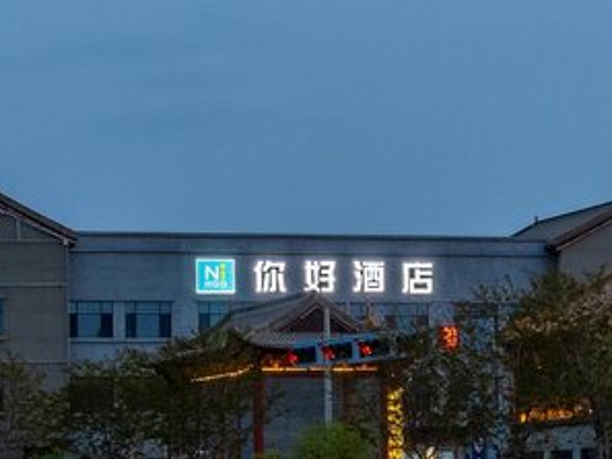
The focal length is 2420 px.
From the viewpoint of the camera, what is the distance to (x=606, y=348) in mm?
64234

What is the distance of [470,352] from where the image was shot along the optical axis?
2686 inches

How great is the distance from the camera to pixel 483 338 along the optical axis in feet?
232

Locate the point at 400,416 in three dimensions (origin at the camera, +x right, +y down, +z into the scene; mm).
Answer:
(2800, 5561, 71703)

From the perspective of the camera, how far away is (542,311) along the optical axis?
6777cm

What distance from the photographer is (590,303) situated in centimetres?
6965

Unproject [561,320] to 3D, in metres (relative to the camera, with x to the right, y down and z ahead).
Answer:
(7.11, 2.52, 67.16)

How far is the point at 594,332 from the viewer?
66.1m

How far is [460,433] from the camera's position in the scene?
6780cm

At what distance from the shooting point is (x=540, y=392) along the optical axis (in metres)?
66.0

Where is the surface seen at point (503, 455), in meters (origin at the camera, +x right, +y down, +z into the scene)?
(6.00, 6.90, 73.33)

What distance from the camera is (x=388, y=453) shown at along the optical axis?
2963 inches
